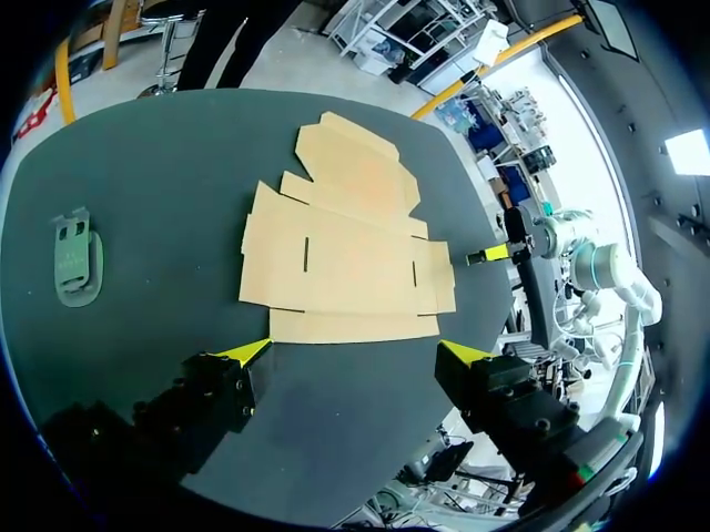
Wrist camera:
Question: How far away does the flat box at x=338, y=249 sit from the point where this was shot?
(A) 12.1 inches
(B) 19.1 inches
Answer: A

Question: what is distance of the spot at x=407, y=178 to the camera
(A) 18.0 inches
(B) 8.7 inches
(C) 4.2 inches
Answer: A

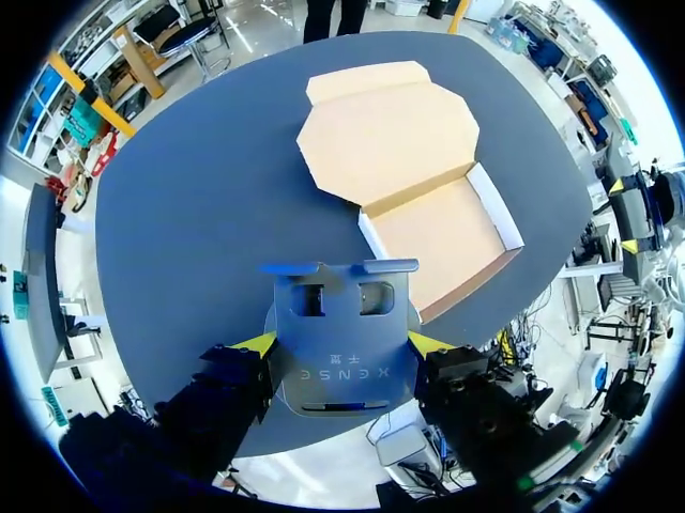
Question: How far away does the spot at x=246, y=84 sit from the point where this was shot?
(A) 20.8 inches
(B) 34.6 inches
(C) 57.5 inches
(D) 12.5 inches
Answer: D

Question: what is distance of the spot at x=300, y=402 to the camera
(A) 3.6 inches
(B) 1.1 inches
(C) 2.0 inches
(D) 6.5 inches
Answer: A

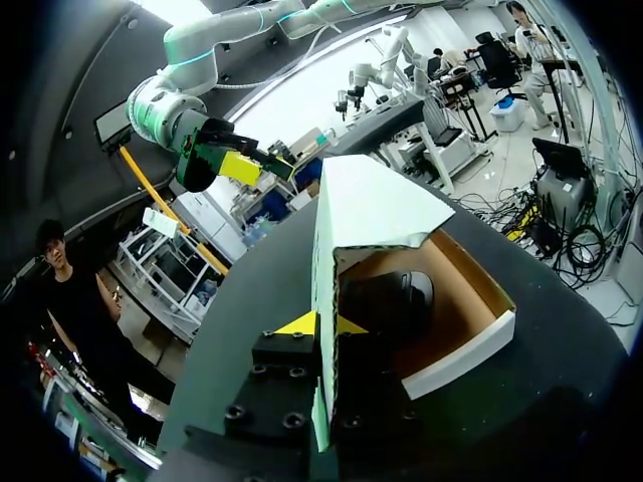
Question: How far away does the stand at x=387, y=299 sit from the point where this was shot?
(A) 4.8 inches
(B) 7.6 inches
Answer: B

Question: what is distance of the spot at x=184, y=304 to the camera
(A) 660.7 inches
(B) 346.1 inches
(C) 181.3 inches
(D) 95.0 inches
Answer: D

